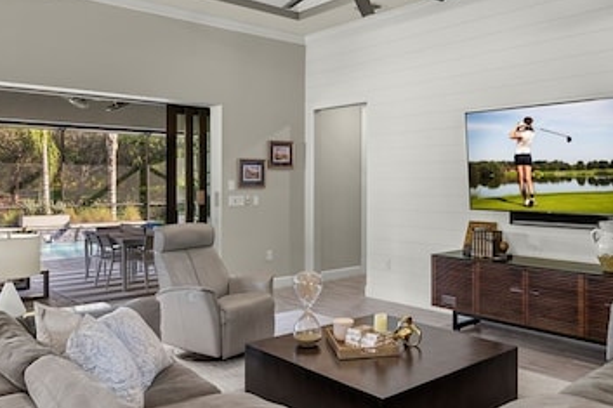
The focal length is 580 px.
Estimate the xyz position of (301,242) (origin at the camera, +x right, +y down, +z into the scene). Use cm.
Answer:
(-5, 48, 748)

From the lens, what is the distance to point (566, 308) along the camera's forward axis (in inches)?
167

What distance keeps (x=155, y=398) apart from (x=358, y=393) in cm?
88

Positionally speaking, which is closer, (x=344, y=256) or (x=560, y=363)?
(x=560, y=363)

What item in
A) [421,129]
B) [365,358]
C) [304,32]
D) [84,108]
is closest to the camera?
[365,358]

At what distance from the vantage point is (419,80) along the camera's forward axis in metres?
5.92

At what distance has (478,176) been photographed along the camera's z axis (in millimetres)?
5233

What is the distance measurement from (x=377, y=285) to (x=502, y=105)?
2.47m

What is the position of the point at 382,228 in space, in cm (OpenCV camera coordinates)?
(86, 26, 638)

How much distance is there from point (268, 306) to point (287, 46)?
3886 mm

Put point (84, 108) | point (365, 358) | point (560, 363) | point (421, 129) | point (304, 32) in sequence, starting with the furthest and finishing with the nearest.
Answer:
point (84, 108) → point (304, 32) → point (421, 129) → point (560, 363) → point (365, 358)

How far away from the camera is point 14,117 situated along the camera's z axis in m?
9.41

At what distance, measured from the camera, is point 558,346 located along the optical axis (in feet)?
14.9

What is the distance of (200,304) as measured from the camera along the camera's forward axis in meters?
4.27

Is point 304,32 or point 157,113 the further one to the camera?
point 157,113

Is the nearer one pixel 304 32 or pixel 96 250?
pixel 304 32

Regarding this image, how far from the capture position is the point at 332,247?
26.1 ft

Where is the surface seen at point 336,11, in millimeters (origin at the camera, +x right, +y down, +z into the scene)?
(327, -2093, 6197)

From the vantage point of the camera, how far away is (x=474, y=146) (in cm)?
525

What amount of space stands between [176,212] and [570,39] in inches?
177

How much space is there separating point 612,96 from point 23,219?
9377 millimetres

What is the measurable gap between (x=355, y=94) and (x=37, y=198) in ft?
21.9

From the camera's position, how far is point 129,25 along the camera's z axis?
597cm
